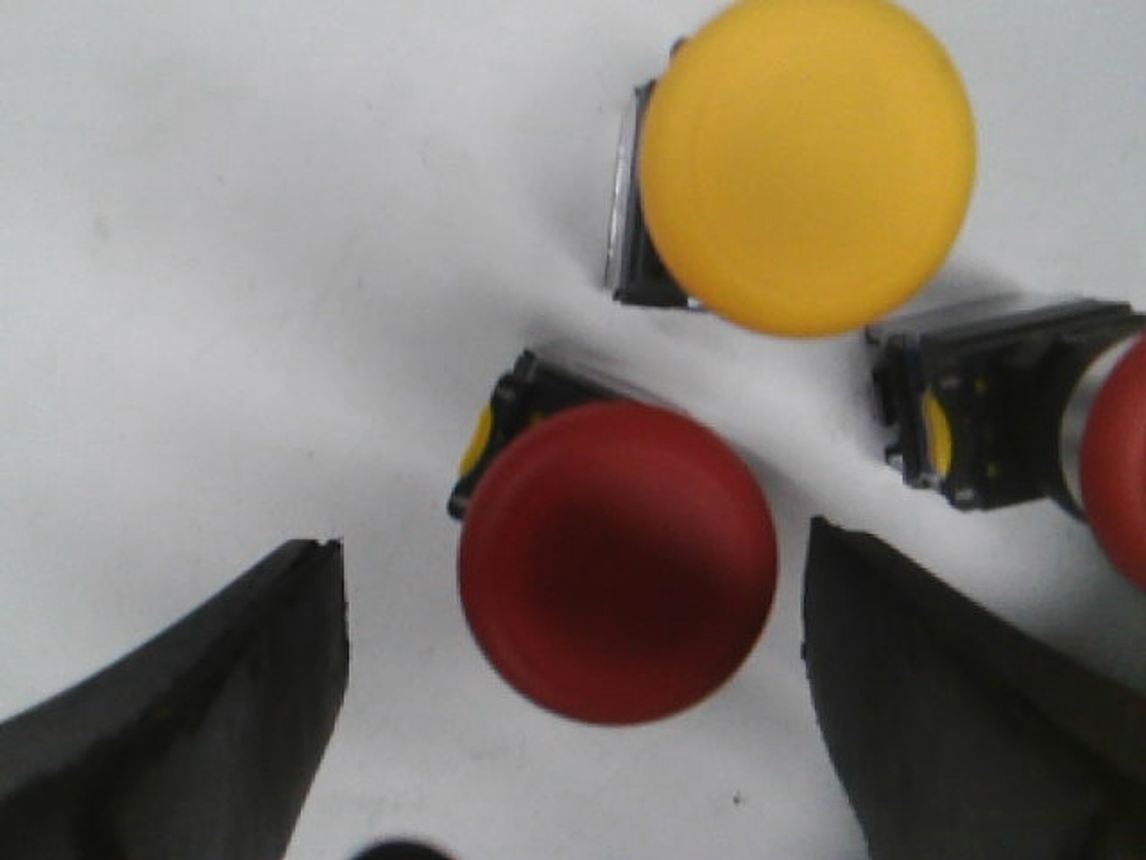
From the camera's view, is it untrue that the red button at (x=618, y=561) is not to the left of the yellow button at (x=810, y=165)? Yes
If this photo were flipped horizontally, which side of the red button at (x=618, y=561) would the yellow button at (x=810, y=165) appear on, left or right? Left
